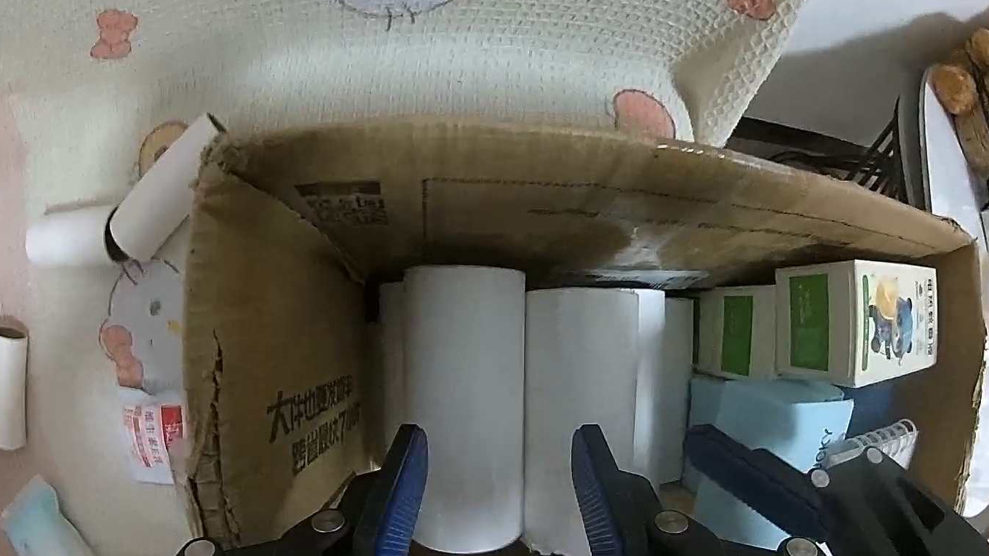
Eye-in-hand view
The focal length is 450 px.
Prompt: If one arm comes in from the left edge of the photo and another from the right, which arm is nearer to the cardboard tube at column 157, row 204, right or left?
Response: left

Prompt: In this photo, which edge of the white paper roll at column 464, row 313 faces toward the cardboard tube at column 157, row 204: right or left?
Response: left

